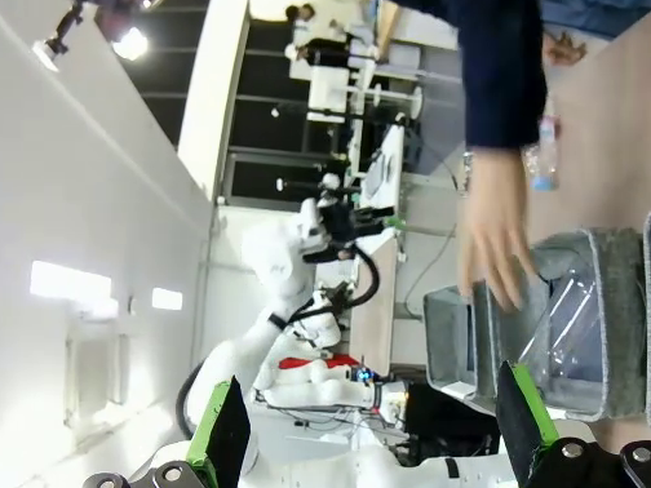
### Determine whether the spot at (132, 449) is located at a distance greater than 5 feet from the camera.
yes

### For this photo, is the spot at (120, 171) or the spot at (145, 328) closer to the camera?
the spot at (120, 171)

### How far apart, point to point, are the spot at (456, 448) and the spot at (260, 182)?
13 feet

